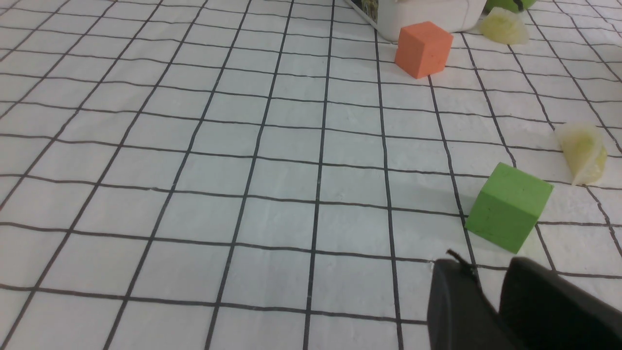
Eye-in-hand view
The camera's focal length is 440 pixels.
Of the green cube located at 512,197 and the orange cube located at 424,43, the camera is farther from the orange cube.
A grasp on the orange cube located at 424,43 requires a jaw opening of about 4.7 cm.
